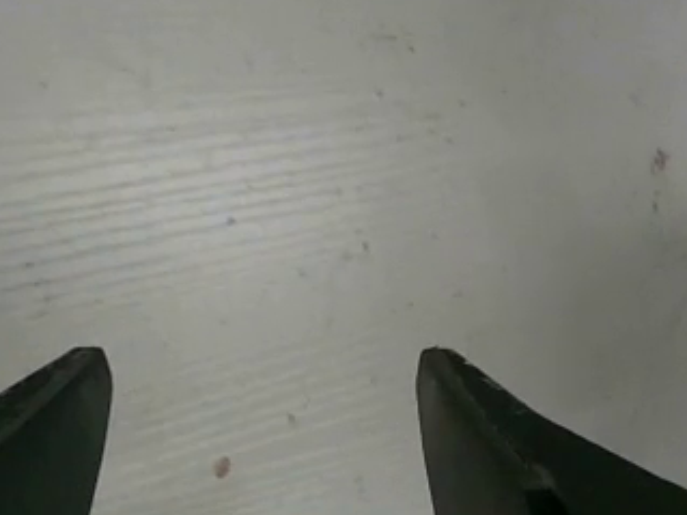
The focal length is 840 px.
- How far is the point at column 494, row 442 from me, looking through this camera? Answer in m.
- I'd say 0.098 m.
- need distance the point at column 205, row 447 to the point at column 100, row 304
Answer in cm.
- Roughly 4.9 cm in a straight line.
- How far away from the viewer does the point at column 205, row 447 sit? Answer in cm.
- Estimated at 22.9 cm.
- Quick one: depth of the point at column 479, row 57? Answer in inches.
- It's about 11.5 in away.
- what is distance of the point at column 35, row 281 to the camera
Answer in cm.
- Estimated at 21.6 cm.
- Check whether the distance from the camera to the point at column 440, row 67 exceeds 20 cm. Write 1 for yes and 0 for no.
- 1
